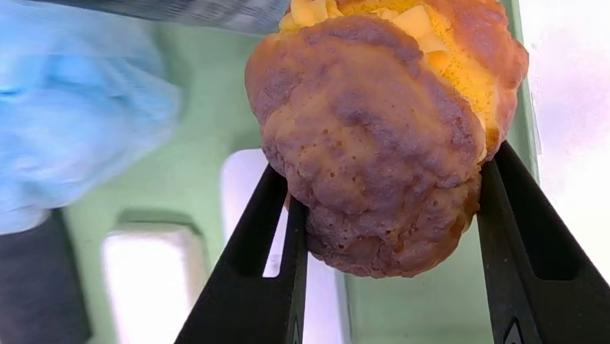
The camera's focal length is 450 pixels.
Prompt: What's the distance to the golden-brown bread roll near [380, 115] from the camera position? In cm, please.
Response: 10 cm.

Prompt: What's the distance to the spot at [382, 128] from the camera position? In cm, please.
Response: 10 cm.

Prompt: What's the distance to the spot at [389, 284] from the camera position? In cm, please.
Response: 25 cm.

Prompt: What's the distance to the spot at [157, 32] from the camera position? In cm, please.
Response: 27 cm.

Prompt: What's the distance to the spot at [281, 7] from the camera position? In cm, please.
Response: 18 cm.

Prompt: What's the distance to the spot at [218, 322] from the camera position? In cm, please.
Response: 9 cm.

